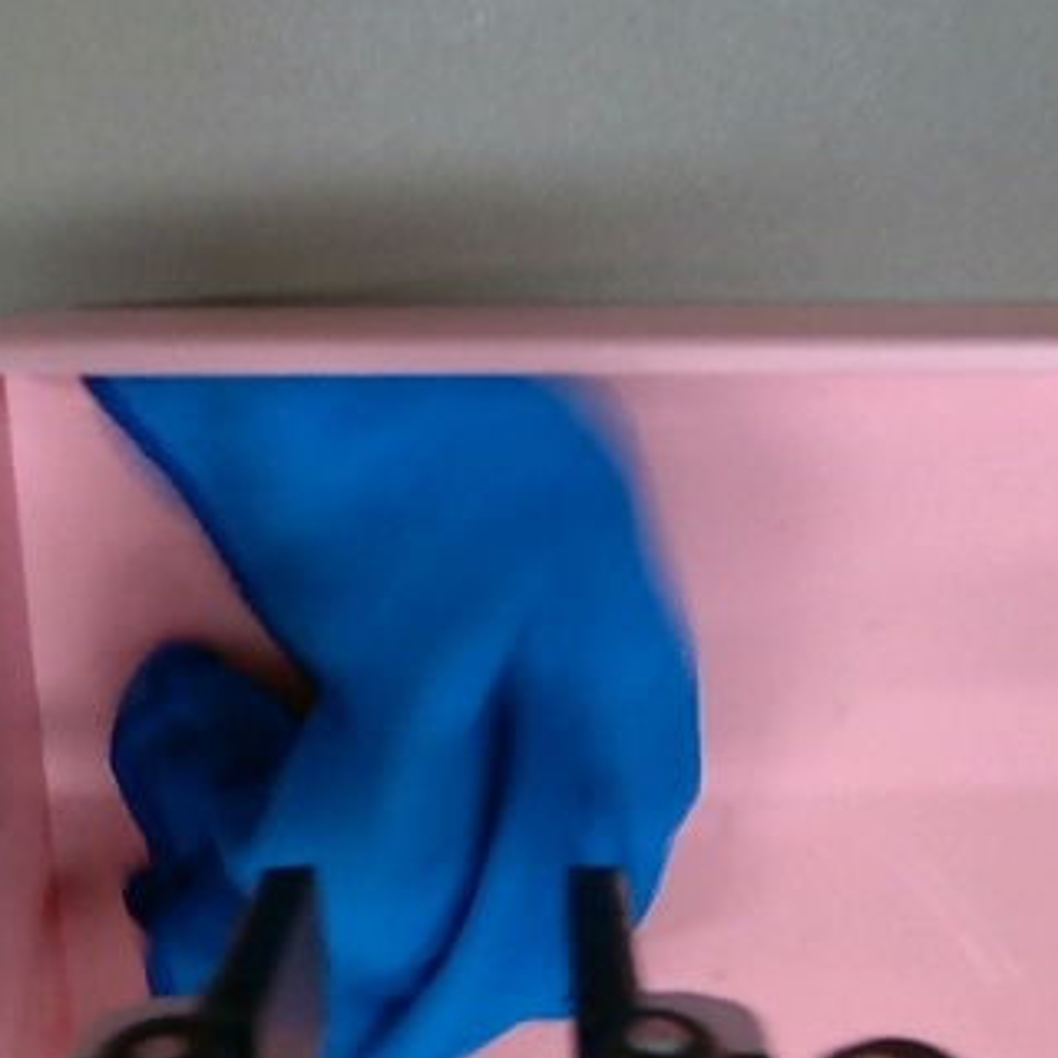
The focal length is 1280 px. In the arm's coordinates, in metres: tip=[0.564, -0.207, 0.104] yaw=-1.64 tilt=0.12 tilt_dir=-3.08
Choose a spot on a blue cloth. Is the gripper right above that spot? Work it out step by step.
Blue cloth: pixel (418, 732)
Spot straight below the gripper: (451, 750)
Offset right in the image ≈ -0.006 m
Offset up in the image ≈ 0.003 m
Image right, in the arm's axes = (cos(yaw), sin(yaw)) = (cos(-1.64), sin(-1.64)) = (-0.069, -0.998)
Image up, in the arm's axes = (-sin(yaw), cos(yaw)) = (0.998, -0.069)
Move = offset right · image right + offset up · image up = -0.006 · (-0.069, -0.998) + 0.003 · (0.998, -0.069) = (0.003, 0.006) m
Goal = tip + move = (0.564, -0.207) + (0.003, 0.006) = (0.567, -0.201) m
Distance to move = √(0.003² + 0.006²) = 0.007 m
Lined up (within 0.02 m)? 0.007 < 0.02, so yes
